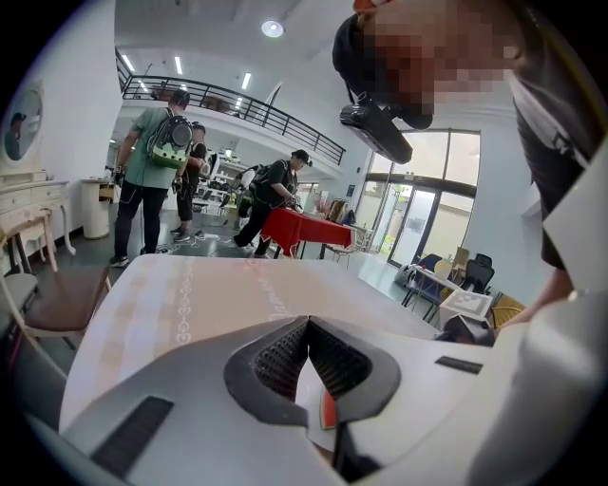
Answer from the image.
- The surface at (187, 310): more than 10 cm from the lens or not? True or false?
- true
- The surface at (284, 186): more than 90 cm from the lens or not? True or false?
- true
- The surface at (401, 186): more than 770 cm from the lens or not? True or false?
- false
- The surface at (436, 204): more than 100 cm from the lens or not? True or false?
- true
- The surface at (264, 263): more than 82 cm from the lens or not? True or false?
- false
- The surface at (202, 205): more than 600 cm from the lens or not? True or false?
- false
